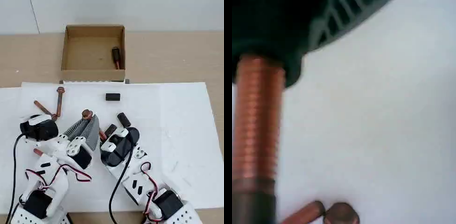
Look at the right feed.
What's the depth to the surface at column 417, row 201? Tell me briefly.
The estimated depth of the surface at column 417, row 201 from the camera is 0.18 meters.
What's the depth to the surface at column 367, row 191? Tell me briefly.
The estimated depth of the surface at column 367, row 191 from the camera is 0.19 meters.
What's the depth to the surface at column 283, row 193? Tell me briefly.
The estimated depth of the surface at column 283, row 193 from the camera is 0.18 meters.
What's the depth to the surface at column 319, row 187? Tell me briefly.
The estimated depth of the surface at column 319, row 187 from the camera is 0.19 meters.
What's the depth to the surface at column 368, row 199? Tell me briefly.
The estimated depth of the surface at column 368, row 199 from the camera is 0.18 meters.
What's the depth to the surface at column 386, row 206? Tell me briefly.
The estimated depth of the surface at column 386, row 206 from the camera is 0.18 meters.
